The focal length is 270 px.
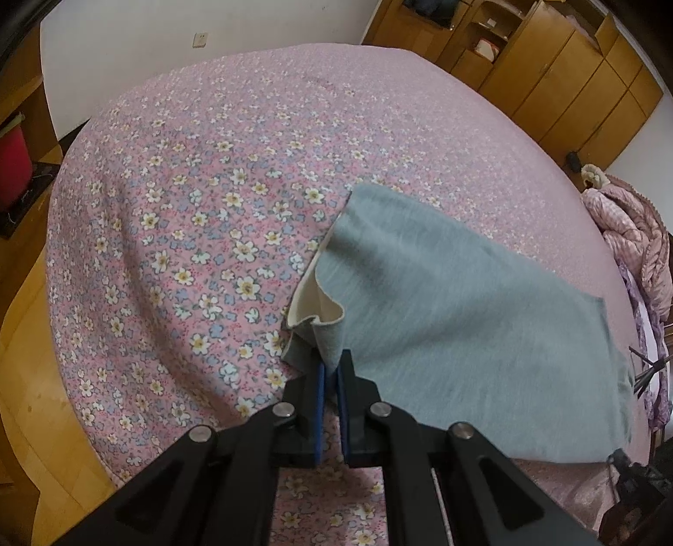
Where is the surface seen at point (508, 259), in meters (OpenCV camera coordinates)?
(0.155, -0.014, 0.203)

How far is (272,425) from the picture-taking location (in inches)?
2.85

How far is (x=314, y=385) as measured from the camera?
0.096m

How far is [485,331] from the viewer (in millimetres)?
172

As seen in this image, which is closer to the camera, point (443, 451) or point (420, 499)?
point (420, 499)

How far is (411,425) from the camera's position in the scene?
0.238ft

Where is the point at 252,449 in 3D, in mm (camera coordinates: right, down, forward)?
(-24, 50, 61)

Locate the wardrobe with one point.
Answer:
[554,71]

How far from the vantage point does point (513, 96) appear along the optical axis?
1.735 meters

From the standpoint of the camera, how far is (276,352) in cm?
12.2

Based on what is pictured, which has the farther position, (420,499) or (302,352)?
(302,352)

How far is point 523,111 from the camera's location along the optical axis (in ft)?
5.887

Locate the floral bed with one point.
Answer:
(207, 188)

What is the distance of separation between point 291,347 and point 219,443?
0.061m

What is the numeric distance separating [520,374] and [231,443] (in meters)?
0.209

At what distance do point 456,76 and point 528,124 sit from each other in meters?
0.876

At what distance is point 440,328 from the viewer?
0.507ft

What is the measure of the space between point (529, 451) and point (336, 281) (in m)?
0.208

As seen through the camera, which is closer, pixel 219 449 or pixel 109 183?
pixel 219 449

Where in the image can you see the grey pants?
(446,296)
